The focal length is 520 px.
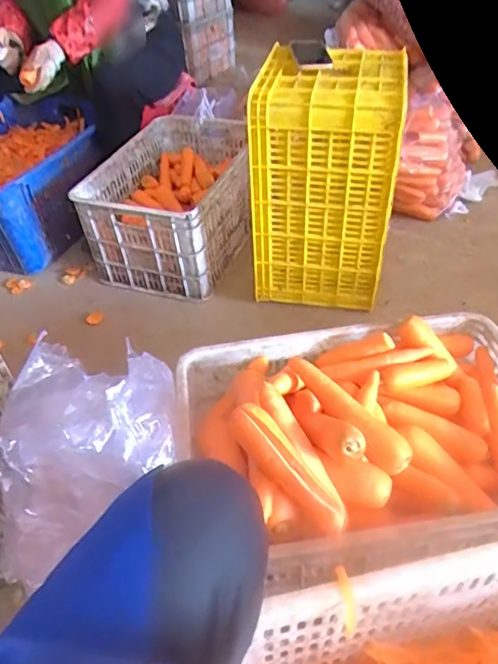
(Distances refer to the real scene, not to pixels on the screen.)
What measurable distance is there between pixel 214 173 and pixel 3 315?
0.731 meters

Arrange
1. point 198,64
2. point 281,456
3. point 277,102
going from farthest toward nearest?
point 198,64
point 277,102
point 281,456

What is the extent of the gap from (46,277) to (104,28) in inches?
29.15

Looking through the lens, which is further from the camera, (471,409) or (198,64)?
(198,64)

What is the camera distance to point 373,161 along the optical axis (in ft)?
3.425

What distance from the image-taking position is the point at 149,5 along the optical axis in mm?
1594

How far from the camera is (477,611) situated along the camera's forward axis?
65.0cm

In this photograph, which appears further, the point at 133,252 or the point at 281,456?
the point at 133,252

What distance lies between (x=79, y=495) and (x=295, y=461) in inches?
14.38

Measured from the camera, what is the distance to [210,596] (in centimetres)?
40.6

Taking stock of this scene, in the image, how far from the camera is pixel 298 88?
3.394 feet

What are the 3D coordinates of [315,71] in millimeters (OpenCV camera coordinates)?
(137, -536, 1072)

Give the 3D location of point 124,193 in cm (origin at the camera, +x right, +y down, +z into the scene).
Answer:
(-35.2, -39.2, 147.1)

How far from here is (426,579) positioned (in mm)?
540

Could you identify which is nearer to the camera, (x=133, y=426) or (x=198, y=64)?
(x=133, y=426)

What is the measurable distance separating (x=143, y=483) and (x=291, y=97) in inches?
32.91

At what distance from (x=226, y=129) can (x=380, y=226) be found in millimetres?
690

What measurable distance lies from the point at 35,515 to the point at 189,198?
3.235ft

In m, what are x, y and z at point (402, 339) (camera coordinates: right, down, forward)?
(0.250, 0.012, 0.849)

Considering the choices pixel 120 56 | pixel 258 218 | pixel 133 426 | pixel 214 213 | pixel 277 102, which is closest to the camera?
pixel 133 426

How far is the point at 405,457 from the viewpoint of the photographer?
0.646 metres

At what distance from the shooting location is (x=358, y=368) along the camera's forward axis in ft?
2.697

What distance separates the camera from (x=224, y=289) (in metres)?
1.534
